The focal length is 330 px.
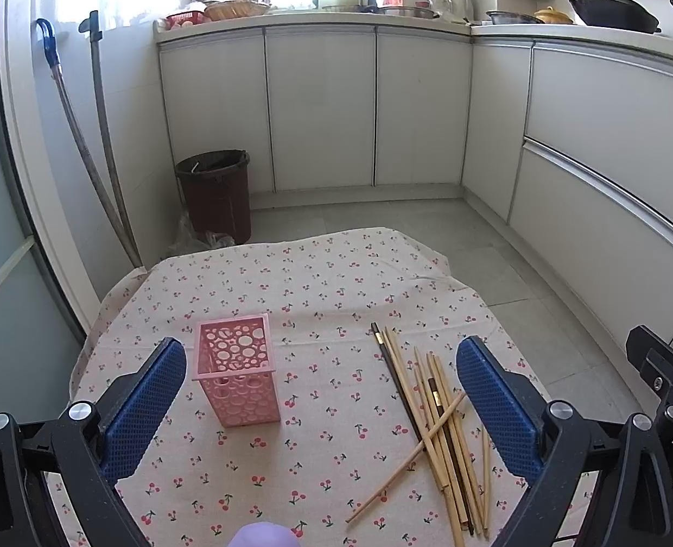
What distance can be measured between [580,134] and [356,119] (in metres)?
0.80

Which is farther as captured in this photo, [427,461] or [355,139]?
[355,139]

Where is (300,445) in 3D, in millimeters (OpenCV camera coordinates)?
(-36, 181, 317)

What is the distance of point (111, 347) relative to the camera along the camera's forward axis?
1.337 feet

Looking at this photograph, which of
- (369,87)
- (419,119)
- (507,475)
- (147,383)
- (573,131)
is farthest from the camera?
(419,119)

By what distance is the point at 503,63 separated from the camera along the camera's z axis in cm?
87.1

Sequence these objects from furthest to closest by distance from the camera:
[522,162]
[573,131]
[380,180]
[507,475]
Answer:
[380,180] > [522,162] > [573,131] > [507,475]

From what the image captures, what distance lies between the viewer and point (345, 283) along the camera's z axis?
530 mm

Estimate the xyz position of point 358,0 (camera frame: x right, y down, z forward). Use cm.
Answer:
(11.8, -125.5, 117.2)

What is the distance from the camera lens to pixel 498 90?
3.116ft

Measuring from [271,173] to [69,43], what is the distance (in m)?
0.90

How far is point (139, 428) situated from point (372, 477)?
28.1 cm

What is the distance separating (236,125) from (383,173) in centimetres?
61.0

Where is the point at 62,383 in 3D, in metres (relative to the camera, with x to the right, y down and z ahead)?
(-0.399, 0.173, 0.350)

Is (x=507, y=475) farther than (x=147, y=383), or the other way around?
(x=507, y=475)

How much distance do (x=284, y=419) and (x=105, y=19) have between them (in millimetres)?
982

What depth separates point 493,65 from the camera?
0.93 meters

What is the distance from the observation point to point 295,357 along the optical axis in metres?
0.42

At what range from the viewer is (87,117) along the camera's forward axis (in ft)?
1.79

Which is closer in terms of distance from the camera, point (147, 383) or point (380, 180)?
point (147, 383)

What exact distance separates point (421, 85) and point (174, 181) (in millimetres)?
1024

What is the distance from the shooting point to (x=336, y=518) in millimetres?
251

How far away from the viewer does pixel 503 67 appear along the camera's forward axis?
2.882 ft
